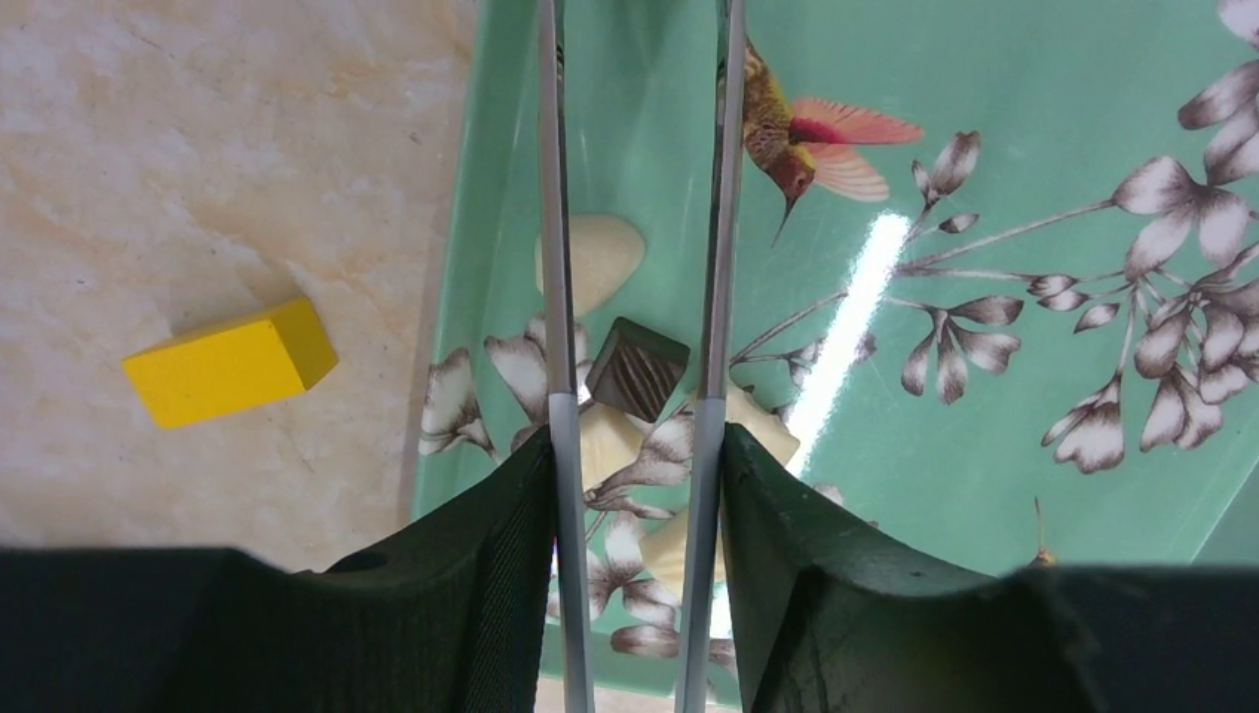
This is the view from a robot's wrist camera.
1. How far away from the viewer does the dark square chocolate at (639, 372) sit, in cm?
Approx. 20.0 cm.
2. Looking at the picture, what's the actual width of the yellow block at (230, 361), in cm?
Approx. 2.7 cm.
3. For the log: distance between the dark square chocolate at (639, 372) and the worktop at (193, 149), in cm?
Approx. 15.1 cm.
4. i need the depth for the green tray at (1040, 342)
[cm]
Approx. 21.4 cm.
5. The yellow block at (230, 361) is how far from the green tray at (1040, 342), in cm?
Approx. 25.8 cm.
